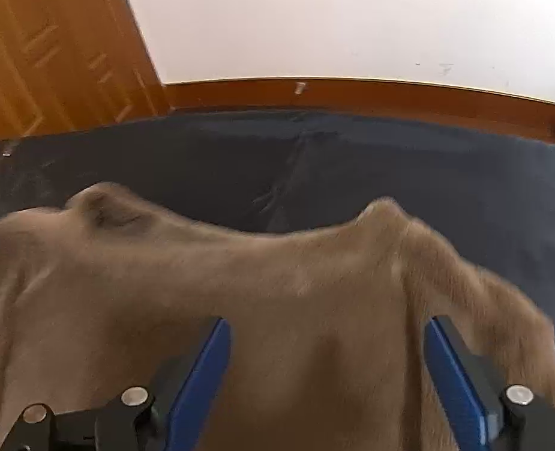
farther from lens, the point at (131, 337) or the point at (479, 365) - the point at (131, 337)
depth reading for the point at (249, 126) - 33.7 cm
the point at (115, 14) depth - 126.3 cm
